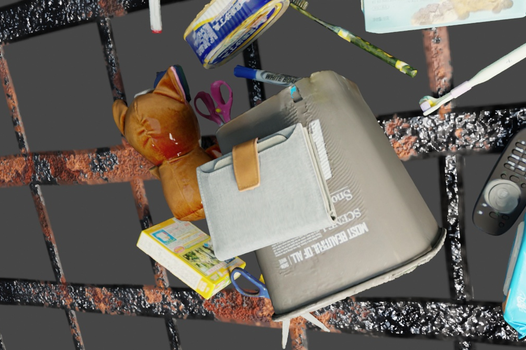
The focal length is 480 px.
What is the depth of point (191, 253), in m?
0.707
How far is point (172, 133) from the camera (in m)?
0.600
